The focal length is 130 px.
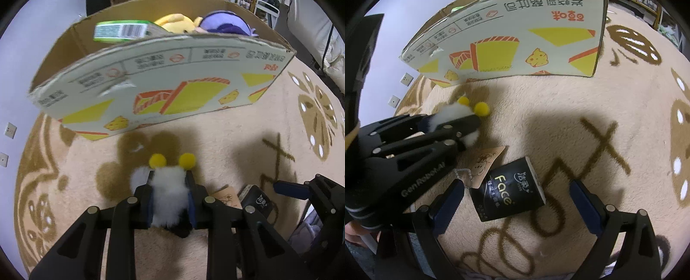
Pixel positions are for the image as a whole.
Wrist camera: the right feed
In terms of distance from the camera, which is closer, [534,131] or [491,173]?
[491,173]

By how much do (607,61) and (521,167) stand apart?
0.573 feet

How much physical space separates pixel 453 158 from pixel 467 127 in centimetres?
4.6

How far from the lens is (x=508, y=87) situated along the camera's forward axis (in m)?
0.154

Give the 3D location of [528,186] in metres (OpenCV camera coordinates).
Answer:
(0.010, 0.035, 0.103)

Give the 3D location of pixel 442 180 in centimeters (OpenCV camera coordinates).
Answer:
(-9.8, 5.0, 15.0)

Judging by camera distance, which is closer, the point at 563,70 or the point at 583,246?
the point at 583,246

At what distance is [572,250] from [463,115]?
0.585ft

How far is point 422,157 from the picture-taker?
6.8 cm

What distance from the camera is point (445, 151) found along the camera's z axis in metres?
0.074

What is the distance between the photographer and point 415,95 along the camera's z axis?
0.811ft

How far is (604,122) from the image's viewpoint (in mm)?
112

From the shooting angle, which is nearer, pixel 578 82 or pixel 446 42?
pixel 446 42

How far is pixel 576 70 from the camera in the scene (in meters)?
0.121

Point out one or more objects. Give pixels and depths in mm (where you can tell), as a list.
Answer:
- brown paper tag (485, 165): 119 mm
- black tissue pack (511, 189): 105 mm
- toy (457, 112)

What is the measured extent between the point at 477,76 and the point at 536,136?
11.7 centimetres

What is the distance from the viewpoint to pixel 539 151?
12.7 cm

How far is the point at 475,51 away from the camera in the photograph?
11.2 cm
